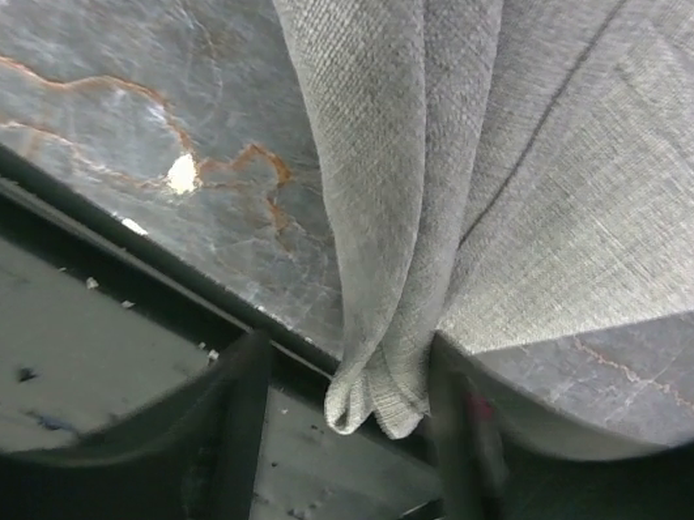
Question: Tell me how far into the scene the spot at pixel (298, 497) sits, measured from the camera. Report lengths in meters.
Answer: 0.226 meters

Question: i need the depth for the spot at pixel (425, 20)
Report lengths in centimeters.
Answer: 10.2 centimeters

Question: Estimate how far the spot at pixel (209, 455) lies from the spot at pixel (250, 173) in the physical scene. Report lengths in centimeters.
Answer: 7.3 centimeters

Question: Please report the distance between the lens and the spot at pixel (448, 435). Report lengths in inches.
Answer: 4.1 inches

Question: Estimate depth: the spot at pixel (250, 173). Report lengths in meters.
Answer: 0.131 meters

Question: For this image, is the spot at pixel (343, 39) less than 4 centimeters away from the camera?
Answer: no

